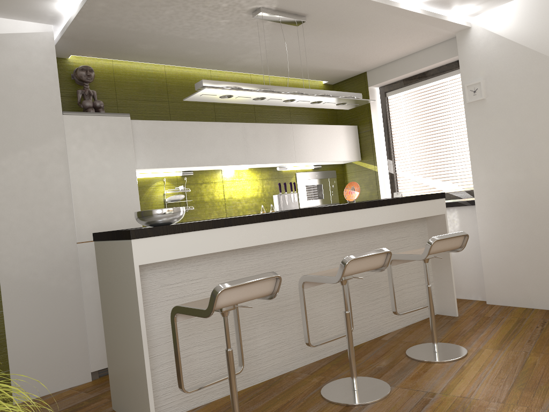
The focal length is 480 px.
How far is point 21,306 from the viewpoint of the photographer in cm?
339

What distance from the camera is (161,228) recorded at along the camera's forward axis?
2641 millimetres

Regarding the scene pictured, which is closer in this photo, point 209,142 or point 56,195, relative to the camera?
point 56,195

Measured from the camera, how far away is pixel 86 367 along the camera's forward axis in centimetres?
363

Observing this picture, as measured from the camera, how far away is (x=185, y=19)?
3.62 metres

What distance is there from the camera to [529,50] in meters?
4.13

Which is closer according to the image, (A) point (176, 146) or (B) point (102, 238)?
(B) point (102, 238)

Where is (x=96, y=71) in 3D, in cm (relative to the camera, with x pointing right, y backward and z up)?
(-161, -431, 122)

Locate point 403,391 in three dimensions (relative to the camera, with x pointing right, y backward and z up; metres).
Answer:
(0.76, -2.81, -1.10)

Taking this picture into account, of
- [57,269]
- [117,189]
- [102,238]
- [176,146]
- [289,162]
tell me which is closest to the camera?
[102,238]

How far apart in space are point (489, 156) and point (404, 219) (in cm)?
124

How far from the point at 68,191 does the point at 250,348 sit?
183cm

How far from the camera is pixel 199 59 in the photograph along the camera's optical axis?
4.58 metres

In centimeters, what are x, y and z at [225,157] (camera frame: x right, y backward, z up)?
(-48, -468, 48)

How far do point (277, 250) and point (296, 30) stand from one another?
6.50 feet

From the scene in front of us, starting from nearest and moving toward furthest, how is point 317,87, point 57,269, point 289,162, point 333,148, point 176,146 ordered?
point 57,269, point 176,146, point 289,162, point 333,148, point 317,87

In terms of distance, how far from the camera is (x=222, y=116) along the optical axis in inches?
200

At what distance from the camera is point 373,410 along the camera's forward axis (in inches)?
103

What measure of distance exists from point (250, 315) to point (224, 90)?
1.53 m

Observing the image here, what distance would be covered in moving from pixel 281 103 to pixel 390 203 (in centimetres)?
119

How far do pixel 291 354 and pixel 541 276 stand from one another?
2.43 m

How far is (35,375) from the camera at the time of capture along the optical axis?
3.42 meters
